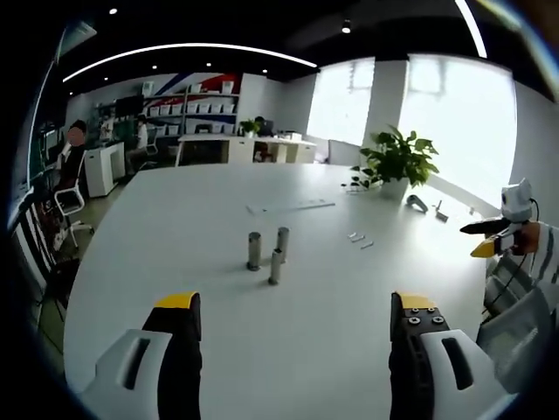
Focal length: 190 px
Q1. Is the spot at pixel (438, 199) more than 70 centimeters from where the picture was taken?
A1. yes

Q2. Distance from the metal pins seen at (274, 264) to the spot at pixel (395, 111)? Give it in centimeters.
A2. about 284.1 centimeters

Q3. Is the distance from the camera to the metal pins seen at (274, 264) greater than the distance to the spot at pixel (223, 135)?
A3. no

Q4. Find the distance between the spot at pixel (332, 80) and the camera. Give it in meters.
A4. about 3.171 meters

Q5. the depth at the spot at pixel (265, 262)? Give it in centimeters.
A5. about 31.8 centimeters

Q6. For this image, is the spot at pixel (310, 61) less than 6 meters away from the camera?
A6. yes

